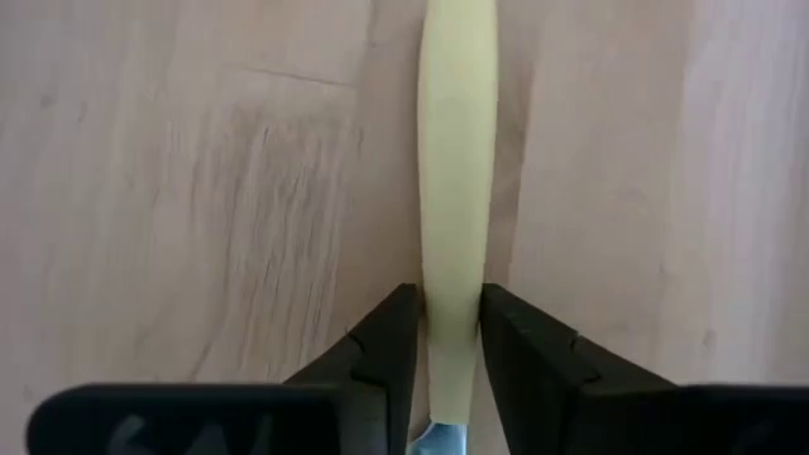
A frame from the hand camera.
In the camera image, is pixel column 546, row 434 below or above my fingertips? Below.
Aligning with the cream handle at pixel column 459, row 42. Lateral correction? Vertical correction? Right 0.002 m, up 0.063 m.
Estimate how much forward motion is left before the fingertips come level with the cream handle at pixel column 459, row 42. Around 0.007 m.
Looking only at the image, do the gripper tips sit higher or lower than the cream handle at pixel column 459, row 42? Lower.
